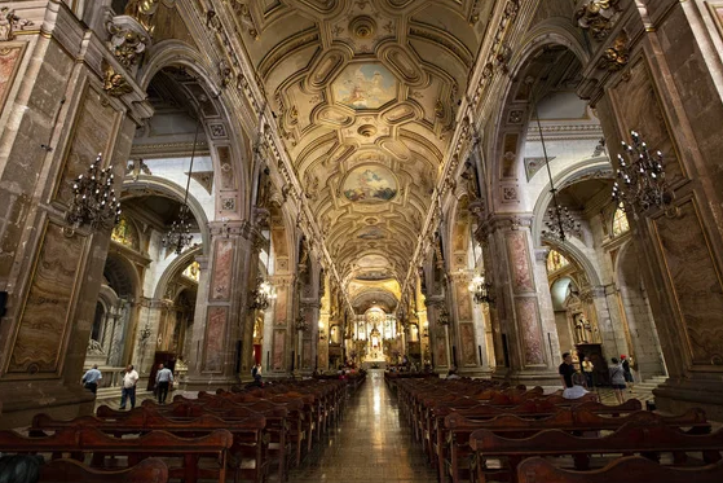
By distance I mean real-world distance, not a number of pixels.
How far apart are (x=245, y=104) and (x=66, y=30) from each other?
6.58 meters

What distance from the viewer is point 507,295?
9.06 meters

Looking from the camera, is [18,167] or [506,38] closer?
[18,167]

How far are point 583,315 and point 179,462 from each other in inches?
717

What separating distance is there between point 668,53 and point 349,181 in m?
17.6

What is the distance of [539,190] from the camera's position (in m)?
11.2

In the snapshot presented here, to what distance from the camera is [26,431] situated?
3.15m

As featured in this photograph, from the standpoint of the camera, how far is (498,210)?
32.2 ft

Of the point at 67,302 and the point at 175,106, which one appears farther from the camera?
the point at 175,106

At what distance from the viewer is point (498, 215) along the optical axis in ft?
31.9

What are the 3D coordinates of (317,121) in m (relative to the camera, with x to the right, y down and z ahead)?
(-1.84, -5.00, 15.75)

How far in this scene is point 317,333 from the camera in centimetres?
2050

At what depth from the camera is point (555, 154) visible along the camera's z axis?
37.3 feet

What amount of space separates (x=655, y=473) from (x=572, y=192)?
16.1m

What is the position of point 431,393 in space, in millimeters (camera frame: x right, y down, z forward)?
(1064, 2315, 5834)

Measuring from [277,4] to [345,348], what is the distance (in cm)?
3223

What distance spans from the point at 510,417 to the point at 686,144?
9.90 feet

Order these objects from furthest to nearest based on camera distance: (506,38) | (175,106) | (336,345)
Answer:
(336,345) > (175,106) > (506,38)

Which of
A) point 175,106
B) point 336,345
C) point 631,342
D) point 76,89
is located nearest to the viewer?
point 76,89

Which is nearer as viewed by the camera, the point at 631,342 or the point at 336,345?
the point at 631,342

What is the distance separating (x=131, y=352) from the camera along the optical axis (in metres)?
15.6

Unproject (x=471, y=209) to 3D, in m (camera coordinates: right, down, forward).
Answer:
(2.99, -0.88, 10.40)

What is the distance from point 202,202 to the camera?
11.6 metres
